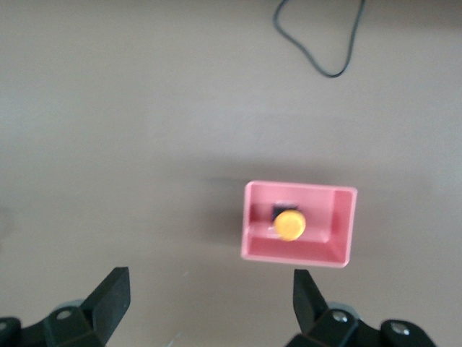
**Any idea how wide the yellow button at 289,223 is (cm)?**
~4.1 centimeters

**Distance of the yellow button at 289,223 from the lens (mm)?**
~364 millimeters

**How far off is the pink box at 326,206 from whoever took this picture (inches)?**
~17.4 inches

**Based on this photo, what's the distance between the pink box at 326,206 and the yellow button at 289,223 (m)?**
~0.108 meters

